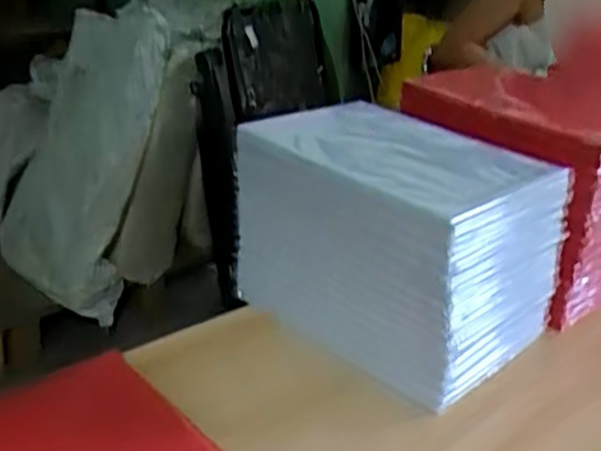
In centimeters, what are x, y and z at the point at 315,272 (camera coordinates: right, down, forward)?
(1.6, 5.2, 84.2)

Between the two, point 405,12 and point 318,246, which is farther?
point 405,12

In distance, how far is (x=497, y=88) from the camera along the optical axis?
117.6 cm

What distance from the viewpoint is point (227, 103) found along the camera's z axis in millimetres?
2171

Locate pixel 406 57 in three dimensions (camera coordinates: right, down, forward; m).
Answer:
(0.393, -0.618, 2.794)

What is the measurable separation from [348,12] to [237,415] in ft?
7.383

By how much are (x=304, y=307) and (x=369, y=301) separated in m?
0.092

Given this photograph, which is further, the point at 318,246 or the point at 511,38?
the point at 511,38

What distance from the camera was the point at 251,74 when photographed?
2242 mm

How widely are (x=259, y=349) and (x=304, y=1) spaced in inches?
66.37

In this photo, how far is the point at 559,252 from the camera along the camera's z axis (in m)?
0.849

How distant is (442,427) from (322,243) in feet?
0.739

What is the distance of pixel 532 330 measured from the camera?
33.69 inches

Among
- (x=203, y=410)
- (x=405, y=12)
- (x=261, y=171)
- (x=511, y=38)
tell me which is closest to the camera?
(x=203, y=410)

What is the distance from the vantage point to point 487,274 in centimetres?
75.0

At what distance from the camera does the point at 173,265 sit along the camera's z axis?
7.636 feet

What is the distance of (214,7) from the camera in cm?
220.5

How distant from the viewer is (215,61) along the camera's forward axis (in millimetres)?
2111

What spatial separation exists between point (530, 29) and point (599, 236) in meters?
0.967

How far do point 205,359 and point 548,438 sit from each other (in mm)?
362

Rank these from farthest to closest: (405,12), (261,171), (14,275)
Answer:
(405,12) → (14,275) → (261,171)

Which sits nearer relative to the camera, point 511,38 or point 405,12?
point 511,38

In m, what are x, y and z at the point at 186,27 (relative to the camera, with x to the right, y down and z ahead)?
(-0.317, -0.552, 2.123)
